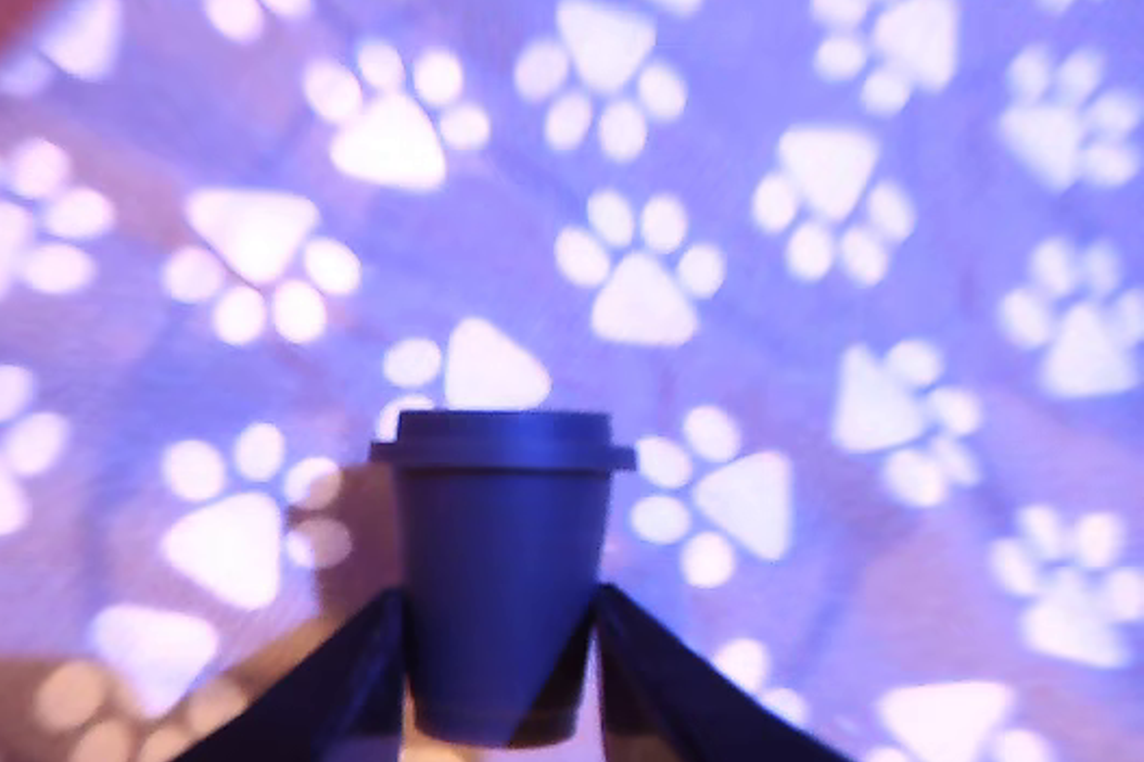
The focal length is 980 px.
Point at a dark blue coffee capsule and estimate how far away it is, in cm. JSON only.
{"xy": [498, 567], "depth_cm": 11.8}
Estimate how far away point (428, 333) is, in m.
0.179
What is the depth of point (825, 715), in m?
0.173
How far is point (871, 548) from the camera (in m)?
0.179
